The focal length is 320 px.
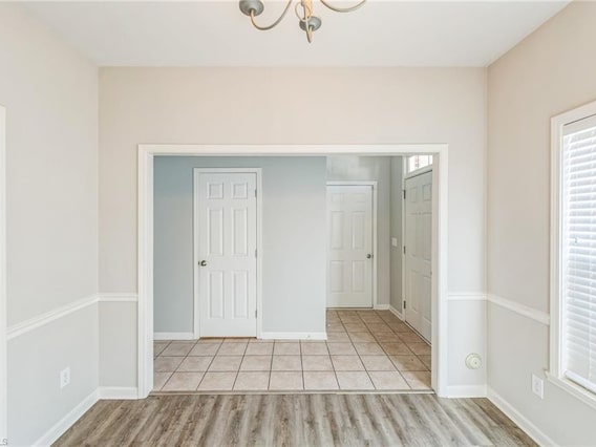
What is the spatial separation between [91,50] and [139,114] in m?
0.50

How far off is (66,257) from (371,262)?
3.99 metres

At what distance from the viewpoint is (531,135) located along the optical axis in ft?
6.95

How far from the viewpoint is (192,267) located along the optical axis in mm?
3820

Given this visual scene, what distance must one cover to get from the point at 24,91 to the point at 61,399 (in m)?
1.96

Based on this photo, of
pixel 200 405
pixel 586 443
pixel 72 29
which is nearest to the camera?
pixel 586 443

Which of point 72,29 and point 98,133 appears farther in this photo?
point 98,133

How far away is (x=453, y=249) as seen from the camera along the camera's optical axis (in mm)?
2562

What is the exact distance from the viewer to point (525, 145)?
7.11ft

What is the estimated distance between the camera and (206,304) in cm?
384

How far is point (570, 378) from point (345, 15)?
2499 millimetres

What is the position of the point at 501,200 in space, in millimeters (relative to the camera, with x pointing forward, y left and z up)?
(2400, -1527, 169)

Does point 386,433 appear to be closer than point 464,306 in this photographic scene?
Yes

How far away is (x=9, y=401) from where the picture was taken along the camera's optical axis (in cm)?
175

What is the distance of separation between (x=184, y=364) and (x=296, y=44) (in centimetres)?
298

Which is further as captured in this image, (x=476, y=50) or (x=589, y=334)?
(x=476, y=50)

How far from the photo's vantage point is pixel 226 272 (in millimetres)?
3846

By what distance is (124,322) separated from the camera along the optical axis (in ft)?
8.31

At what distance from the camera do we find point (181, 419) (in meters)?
2.27

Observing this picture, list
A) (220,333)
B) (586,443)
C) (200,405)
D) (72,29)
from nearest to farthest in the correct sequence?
(586,443), (72,29), (200,405), (220,333)

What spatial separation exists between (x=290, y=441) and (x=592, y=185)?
2.30m

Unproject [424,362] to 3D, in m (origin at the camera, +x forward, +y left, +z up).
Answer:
(3.13, -1.24, -1.37)

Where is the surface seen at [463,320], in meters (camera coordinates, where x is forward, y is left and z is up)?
(2.57, -1.33, -0.78)
